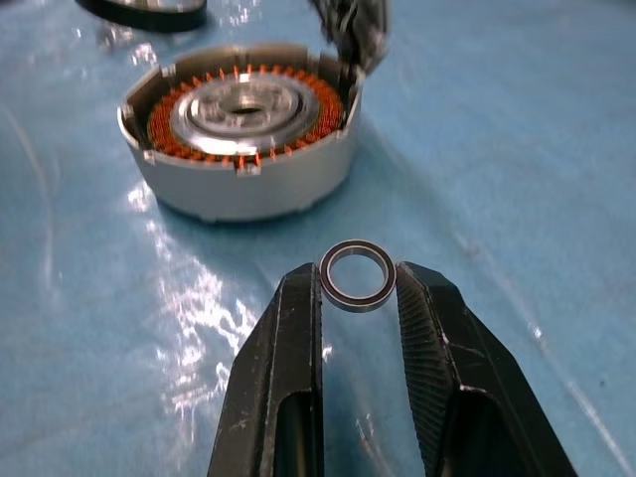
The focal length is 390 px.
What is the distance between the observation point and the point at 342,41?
0.151 m

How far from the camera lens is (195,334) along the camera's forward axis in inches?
5.00

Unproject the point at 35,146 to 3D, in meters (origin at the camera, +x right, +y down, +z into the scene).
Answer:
(-0.137, -0.046, 0.191)

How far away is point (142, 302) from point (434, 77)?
20.2 cm

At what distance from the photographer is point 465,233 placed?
0.502ft

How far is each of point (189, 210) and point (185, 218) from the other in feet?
0.052

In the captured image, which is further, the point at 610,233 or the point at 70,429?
the point at 610,233

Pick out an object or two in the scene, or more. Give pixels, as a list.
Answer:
- small dark ring (357, 275)

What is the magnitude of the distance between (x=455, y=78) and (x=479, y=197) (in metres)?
0.103

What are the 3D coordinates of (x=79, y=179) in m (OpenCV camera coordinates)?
(-0.107, -0.027, 0.177)

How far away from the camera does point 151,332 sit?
12.9 centimetres

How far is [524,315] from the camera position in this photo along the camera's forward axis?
0.129m

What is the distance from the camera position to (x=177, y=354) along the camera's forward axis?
0.123 meters

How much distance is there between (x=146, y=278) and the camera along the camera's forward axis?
0.467 ft

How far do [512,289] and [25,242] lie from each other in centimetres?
18.5

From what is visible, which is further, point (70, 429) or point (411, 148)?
point (411, 148)

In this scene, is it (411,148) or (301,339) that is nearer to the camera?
(301,339)

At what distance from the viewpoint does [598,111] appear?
208mm
